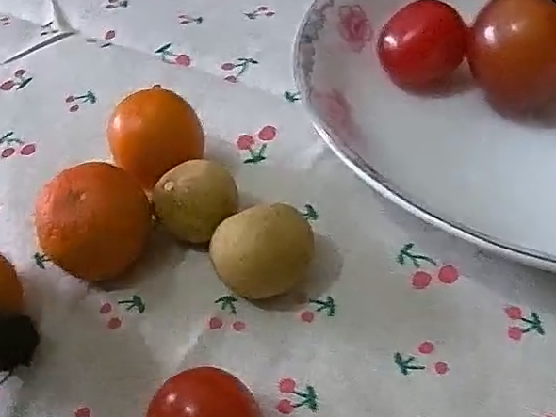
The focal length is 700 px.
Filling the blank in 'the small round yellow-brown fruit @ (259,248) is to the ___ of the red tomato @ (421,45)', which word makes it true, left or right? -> left
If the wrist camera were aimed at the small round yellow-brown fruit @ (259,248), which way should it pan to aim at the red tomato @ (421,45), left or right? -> right
